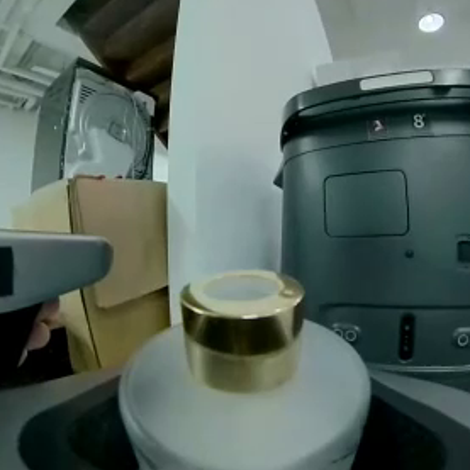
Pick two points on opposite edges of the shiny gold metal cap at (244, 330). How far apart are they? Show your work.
Physical span: about 3.4 cm
Opposite edges: (184, 330), (299, 330)
Span in the image = 299 - 184 = 115 px
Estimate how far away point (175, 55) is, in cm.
59.3
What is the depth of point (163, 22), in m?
1.40
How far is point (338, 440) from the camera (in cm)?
6.2
